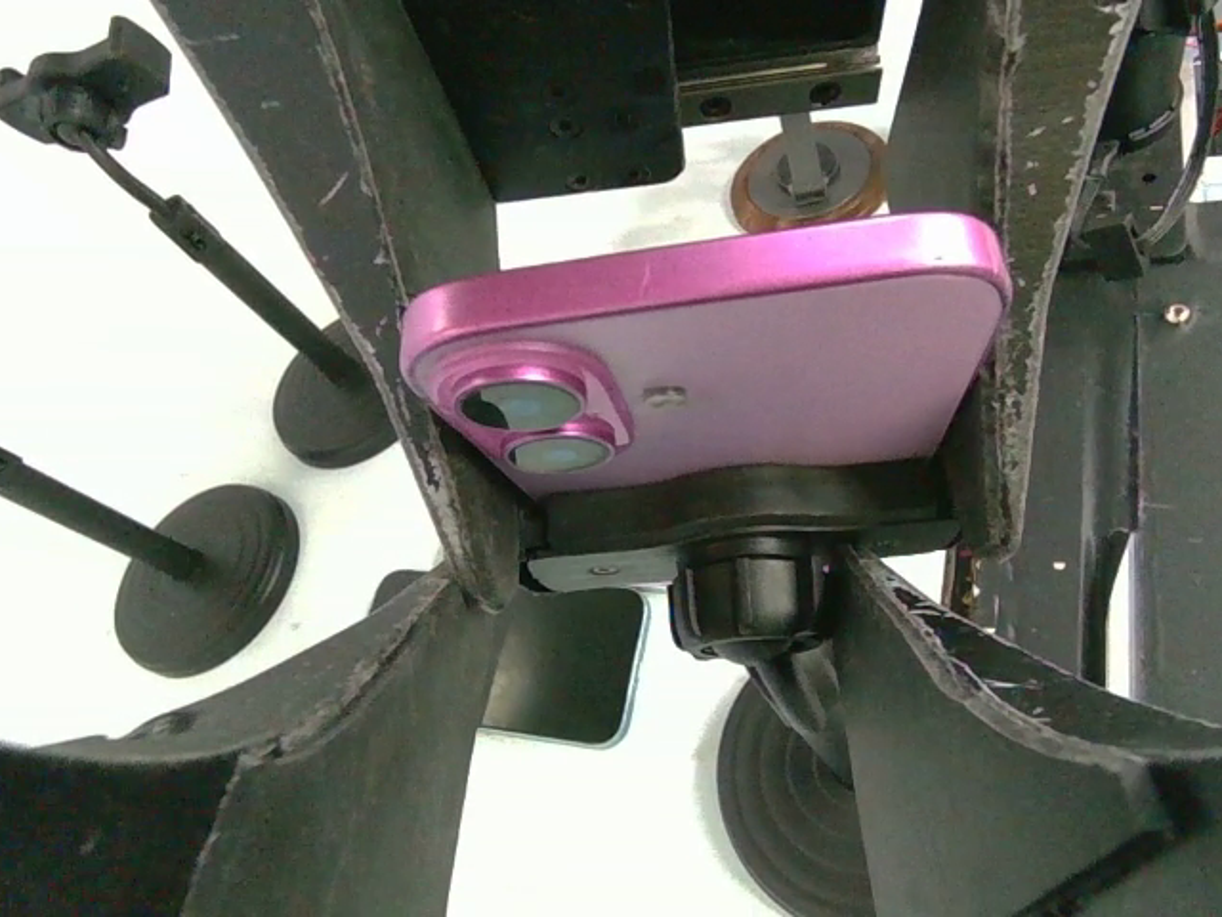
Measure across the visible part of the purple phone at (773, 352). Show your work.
Physical size ≈ 6.6 cm
Edge pixels: (422, 396), (996, 325)
Apparent size = √((996 − 422)² + (396 − 325)²) = 578 px
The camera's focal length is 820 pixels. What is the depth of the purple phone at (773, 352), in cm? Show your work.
Depth = focal length × physical size / apparent size = 820 × 6.6 / 578 = 9.4 cm
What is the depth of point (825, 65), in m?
0.143
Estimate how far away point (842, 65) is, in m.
0.143
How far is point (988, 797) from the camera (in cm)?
7.3
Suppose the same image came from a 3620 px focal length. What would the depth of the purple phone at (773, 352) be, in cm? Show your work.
Depth = focal length × physical size / apparent size = 3620 × 6.6 / 578 = 41.3 cm
